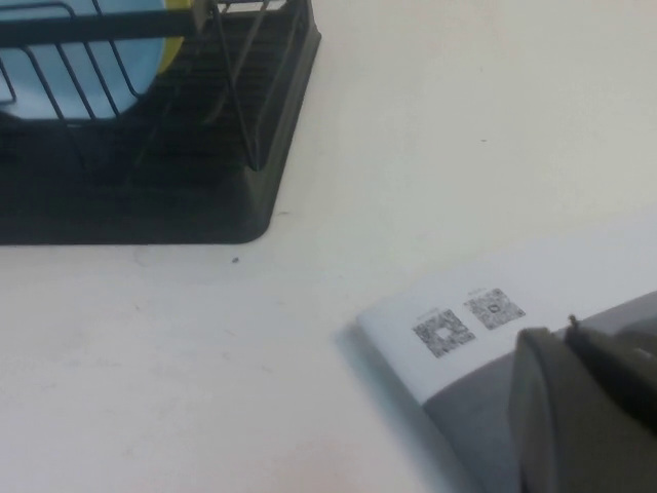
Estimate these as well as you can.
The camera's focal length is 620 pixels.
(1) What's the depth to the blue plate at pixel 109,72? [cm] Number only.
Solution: 43.5
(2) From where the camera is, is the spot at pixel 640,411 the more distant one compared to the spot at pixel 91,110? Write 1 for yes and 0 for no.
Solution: 0
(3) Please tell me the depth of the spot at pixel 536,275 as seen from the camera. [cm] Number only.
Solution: 31.1
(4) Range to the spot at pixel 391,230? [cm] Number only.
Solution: 35.9
